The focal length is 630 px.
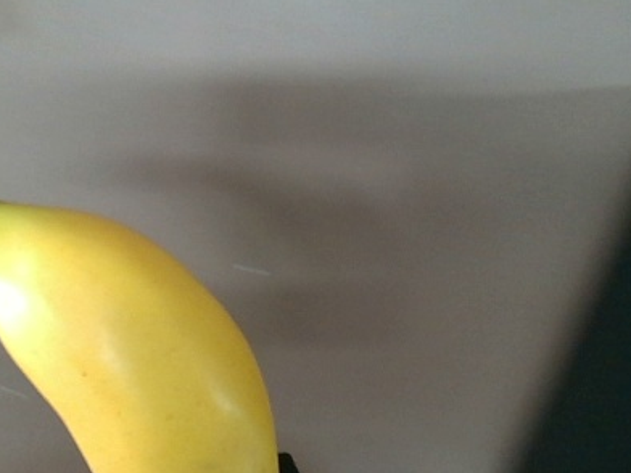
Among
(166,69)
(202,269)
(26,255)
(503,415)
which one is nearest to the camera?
(26,255)

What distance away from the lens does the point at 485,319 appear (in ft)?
1.027

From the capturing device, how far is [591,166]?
28.9cm

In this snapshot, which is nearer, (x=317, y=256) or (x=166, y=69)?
(x=166, y=69)

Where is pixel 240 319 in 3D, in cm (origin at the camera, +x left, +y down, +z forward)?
(3.8, 4.1, 30.8)

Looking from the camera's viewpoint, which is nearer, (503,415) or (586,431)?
(586,431)

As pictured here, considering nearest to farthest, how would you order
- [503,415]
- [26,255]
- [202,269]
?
[26,255] < [202,269] < [503,415]

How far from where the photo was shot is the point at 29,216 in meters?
0.125

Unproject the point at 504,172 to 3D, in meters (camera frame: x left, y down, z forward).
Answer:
(-0.083, -0.028, 0.288)

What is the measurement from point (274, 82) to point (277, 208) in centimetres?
5.7

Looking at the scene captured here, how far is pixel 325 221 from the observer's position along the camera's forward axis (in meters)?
0.292

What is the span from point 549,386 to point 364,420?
0.095 metres

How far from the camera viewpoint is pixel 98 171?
279 mm

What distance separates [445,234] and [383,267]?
0.032 m

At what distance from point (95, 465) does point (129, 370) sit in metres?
0.022

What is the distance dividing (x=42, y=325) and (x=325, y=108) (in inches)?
7.17

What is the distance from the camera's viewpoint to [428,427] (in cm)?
33.4

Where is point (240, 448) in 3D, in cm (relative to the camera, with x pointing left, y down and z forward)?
(1.6, 4.4, 12.8)

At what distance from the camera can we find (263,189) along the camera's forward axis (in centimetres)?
28.5

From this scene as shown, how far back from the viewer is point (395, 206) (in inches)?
11.46

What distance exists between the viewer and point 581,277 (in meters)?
0.307

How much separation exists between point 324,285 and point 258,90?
9.7 cm

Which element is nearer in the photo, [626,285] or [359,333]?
[626,285]
